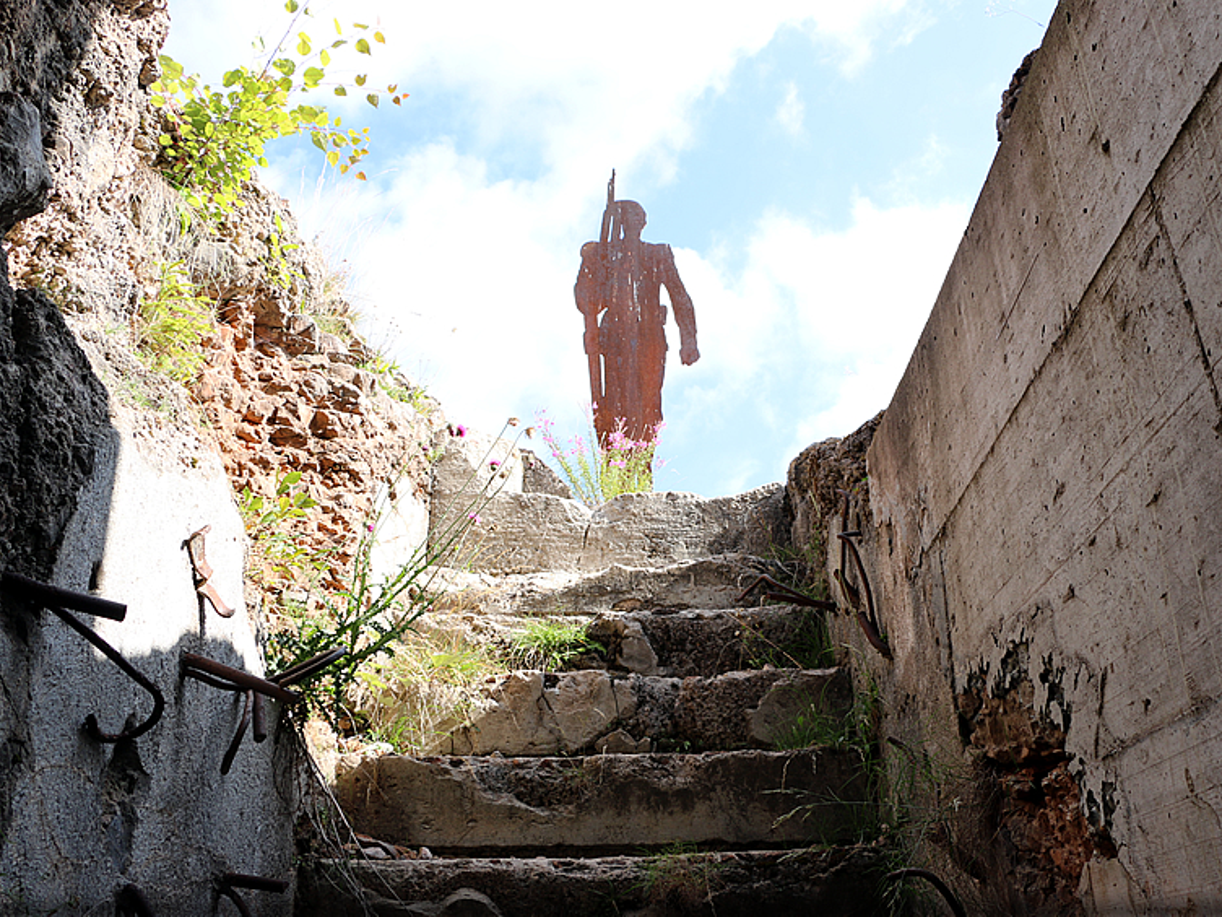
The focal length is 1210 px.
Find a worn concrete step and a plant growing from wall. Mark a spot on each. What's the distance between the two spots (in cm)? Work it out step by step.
Worn concrete step: pixel (600, 802), depth ≈ 261.9 cm
Plant growing from wall: pixel (376, 602), depth ≈ 257.9 cm
Gap across the image ≈ 64.9 cm
Depth gap = 261.9 − 257.9 = 4.0 cm
Total distance = √(gap across the image² + depth gap²) = √(64.9² + 4.0²) = 65.0 cm
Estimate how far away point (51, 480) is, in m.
1.641
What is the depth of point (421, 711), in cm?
275.5
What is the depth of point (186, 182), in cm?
278.7
